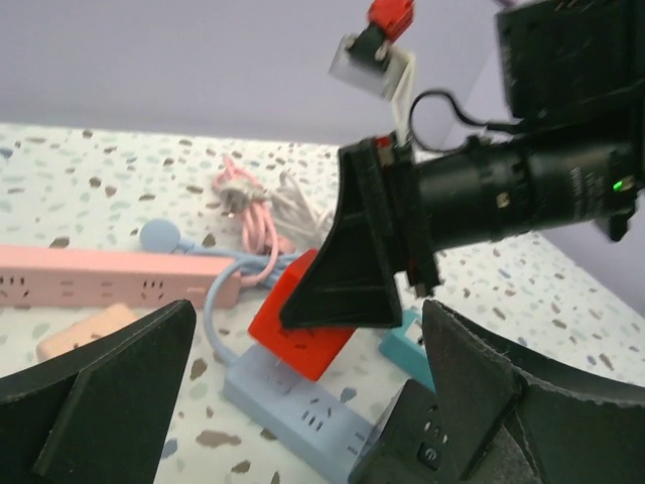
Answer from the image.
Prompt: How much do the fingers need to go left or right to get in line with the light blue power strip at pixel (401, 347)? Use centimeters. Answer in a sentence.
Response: Relative to the jaws, the side-to-side position of the light blue power strip at pixel (401, 347) is 7.9 cm right.

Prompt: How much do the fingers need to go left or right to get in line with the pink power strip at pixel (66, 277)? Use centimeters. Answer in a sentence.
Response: Relative to the jaws, the side-to-side position of the pink power strip at pixel (66, 277) is 19.6 cm left.

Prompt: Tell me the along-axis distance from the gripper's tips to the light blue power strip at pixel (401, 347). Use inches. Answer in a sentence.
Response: The light blue power strip at pixel (401, 347) lies ahead of the gripper tips, along the gripper axis, by 3.8 in.

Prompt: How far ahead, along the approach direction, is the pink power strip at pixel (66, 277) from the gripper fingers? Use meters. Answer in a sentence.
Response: Measured along the approach axis, the fingertips are short of the pink power strip at pixel (66, 277) by 0.104 m.

